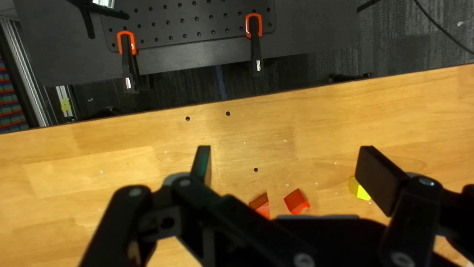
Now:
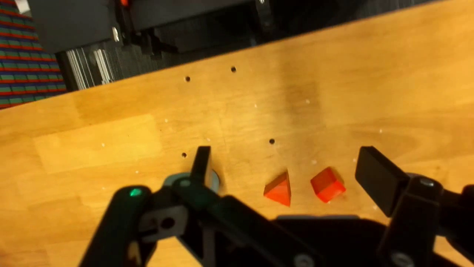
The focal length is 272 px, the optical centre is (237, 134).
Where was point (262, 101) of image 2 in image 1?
[250, 139]
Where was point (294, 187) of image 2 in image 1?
[271, 204]
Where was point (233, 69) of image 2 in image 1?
[228, 113]
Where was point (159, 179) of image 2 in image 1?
hidden
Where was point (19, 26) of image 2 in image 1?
out of view
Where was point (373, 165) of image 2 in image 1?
on the gripper
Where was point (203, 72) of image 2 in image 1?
[201, 114]
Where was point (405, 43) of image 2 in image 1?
[355, 103]
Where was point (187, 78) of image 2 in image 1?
[187, 118]
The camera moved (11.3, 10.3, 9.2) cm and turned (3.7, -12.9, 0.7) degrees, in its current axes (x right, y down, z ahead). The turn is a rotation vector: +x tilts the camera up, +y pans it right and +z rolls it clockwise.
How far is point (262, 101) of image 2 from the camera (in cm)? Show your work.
In image 1: (250, 139)
Lens distortion: small
With the camera's turn undone = (250, 139) rotated by (-3.7, 12.9, -0.7) degrees = (313, 157)
Disparity in y = 157 − 101 = 56 px
Pixels from centre = 157 − 134 = 23 px
Depth = (focal length × move down − pixels from centre × move ahead) ÷ disparity = (272 × 10.3 − 23 × 9.2) ÷ 56 = (2801.6 − 211.6) ÷ 56 = 2590 ÷ 56 = 46.2 cm
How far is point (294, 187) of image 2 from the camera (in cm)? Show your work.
In image 1: (271, 204)
Lens distortion: small
With the camera's turn undone = (271, 204) rotated by (-3.7, 12.9, -0.7) degrees = (339, 227)
Disparity in x = 339 − 294 = 45 px
Pixels from centre = 339 − 237 = 102 px
Depth = (focal length × move right − pixels from centre × move ahead) ÷ disparity = (272 × 11.3 − 102 × 9.2) ÷ 45 = (3073.6 − 938.4) ÷ 45 = 2135.2 ÷ 45 = 47.4 cm
